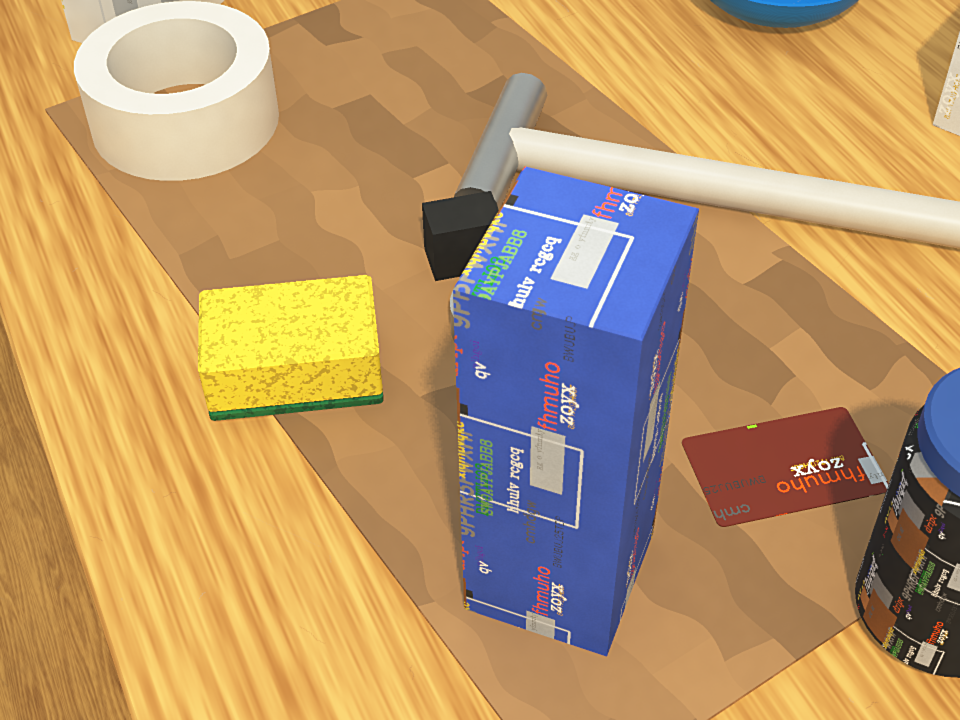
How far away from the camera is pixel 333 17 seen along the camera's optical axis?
90.9 cm

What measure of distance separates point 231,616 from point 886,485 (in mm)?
308

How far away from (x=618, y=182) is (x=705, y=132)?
3.41 inches

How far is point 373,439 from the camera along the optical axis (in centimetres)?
66.2

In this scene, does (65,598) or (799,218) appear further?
(65,598)

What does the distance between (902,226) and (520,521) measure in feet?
1.07

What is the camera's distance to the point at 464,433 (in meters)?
0.51

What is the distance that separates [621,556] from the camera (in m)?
0.53

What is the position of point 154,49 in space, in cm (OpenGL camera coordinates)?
(-20.0, 19.1, -83.5)

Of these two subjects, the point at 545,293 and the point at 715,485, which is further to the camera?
the point at 715,485

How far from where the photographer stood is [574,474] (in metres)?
0.50

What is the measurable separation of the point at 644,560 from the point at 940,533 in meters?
0.14

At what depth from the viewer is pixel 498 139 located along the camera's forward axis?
77.7 centimetres

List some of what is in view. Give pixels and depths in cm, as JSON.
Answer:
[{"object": "block", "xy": [455, 231], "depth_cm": 71.4}, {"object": "card", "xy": [784, 466], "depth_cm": 64.7}]

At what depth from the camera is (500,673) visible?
575mm

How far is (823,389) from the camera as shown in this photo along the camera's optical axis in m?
0.68

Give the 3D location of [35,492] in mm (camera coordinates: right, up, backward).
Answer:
(-520, -155, -1593)

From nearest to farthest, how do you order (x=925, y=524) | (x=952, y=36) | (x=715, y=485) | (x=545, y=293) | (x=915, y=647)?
(x=545, y=293) → (x=925, y=524) → (x=915, y=647) → (x=715, y=485) → (x=952, y=36)
